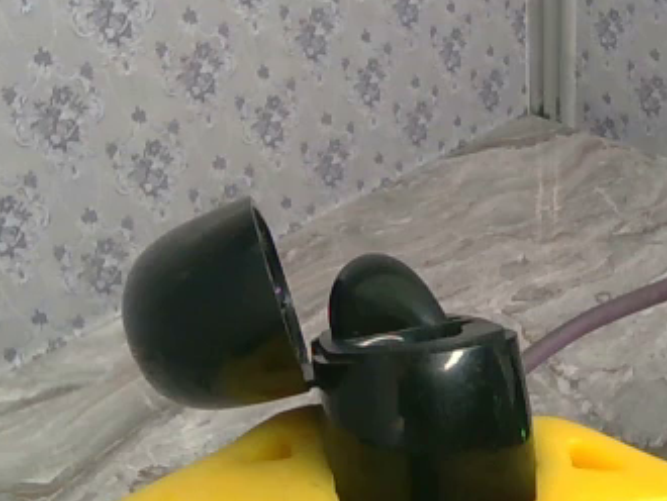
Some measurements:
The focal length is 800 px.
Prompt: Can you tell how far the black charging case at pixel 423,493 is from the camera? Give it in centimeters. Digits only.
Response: 7.1

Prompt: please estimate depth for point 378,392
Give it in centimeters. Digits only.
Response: 7.2

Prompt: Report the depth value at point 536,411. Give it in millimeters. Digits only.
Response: 511

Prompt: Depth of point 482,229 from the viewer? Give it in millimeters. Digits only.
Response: 702

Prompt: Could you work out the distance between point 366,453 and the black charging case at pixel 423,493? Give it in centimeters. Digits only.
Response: 0.6

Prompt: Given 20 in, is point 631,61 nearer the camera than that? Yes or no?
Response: no

